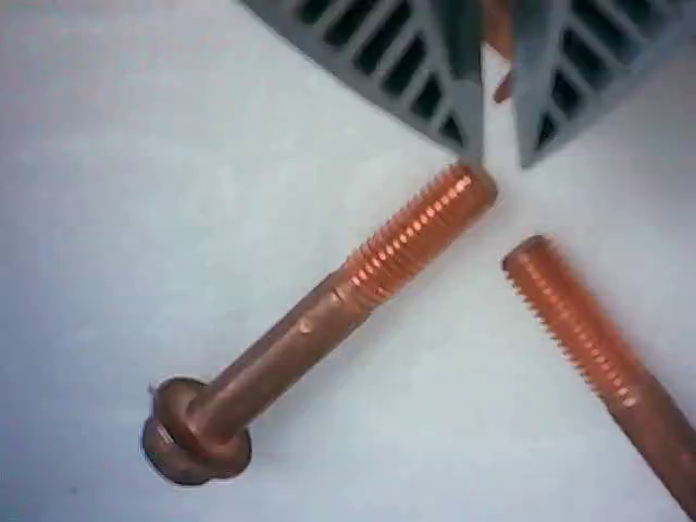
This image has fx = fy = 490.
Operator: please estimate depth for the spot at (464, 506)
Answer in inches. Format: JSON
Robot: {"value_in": 5.9}
